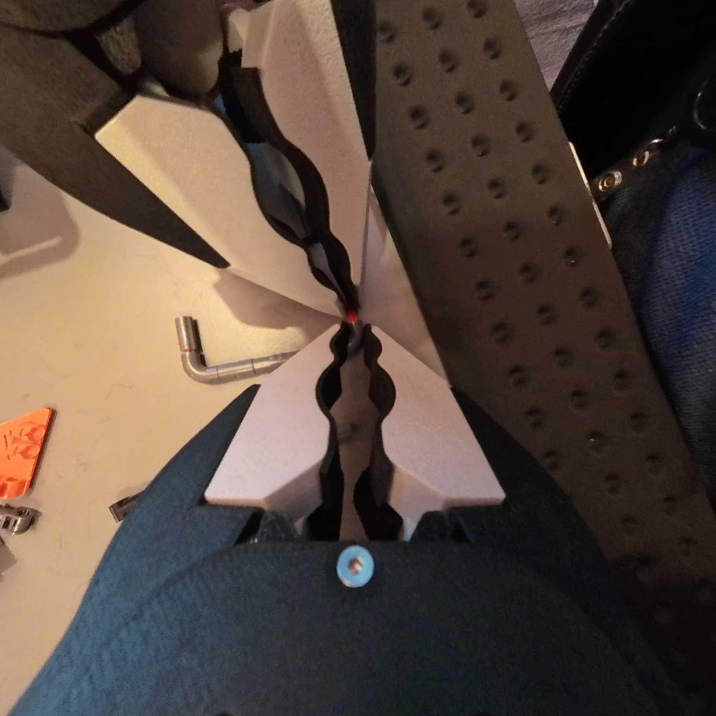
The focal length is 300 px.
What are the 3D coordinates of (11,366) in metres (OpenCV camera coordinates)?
(-0.158, 0.004, 0.137)

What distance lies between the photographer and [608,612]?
0.047 meters

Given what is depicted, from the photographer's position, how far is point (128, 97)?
64 mm

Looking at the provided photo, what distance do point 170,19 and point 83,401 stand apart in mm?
148

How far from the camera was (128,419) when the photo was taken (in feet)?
0.464

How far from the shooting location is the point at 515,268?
0.143m

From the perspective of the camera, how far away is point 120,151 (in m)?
0.068

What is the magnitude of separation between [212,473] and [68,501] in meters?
0.127

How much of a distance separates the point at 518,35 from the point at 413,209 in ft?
0.331

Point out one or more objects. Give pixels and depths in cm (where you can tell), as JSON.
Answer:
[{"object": "red ring", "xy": [352, 317]}, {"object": "cream tabletop", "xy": [97, 310], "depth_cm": 14.2}]

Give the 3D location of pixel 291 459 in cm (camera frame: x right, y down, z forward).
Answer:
(-1.6, 2.4, 7.1)

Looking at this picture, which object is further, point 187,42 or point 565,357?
point 565,357

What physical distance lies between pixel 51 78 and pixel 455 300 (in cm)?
13.7

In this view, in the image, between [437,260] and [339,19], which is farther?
[437,260]

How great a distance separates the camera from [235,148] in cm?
7.8

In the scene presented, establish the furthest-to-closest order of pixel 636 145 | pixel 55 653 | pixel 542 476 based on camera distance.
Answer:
pixel 636 145 → pixel 542 476 → pixel 55 653

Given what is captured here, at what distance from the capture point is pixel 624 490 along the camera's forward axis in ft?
0.470

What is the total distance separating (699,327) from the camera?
4.82 inches
